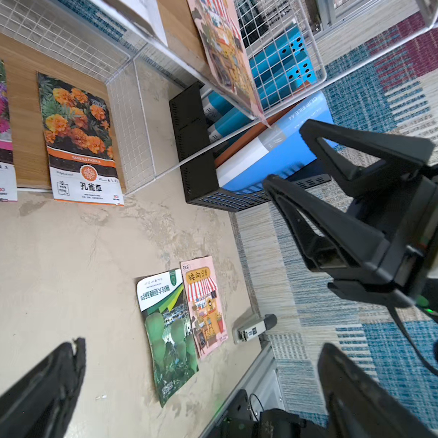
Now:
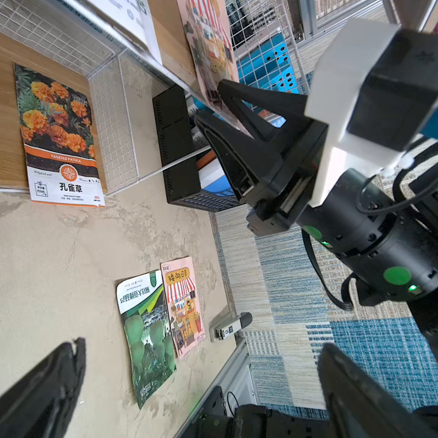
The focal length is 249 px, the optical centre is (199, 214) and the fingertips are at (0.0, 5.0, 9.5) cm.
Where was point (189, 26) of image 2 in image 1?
[197, 13]
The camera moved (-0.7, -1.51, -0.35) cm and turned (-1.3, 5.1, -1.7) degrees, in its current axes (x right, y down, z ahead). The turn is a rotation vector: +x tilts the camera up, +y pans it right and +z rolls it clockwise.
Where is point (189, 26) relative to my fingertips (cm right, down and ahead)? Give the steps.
In image 1: (197, 13)
Lens distortion: small
Corrected for the turn = (197, 13) rotated by (1.3, -5.1, 1.7) degrees = (181, 2)
Parallax in y = 2 − 26 = -24 px
Pixels from centre = 2 − 214 = -212 px
Depth = (focal length × move down − pixels from centre × move ahead) ÷ parallax = (249 × (-1.51) − (-212) × (-0.35)) ÷ (-24) = (-375.99 − 74.2) ÷ (-24) = -450.19 ÷ (-24) = 18.8 cm
Right of the camera ≈ -0.7 cm
Down from the camera ≈ -13.3 cm
Offset = (right, down, depth) − fingertips = (-0.7, -13.3, 18.8) − (0.0, 5.0, 9.5) = (-0.7, -18.3, 9.3) cm
Would the fingertips close on that exact spot? no
